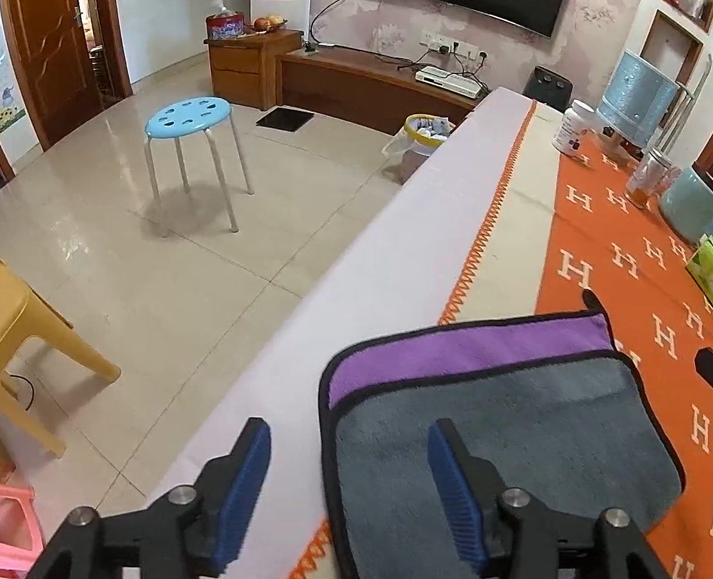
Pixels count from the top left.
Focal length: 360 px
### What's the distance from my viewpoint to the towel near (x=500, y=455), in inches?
8.2 inches

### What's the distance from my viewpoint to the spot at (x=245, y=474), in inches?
3.2 inches

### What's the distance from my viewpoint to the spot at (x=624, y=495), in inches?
7.2 inches

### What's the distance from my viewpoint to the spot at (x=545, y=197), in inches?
16.7 inches

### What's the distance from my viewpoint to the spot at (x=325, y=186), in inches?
62.2 inches

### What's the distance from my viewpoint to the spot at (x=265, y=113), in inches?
78.7 inches

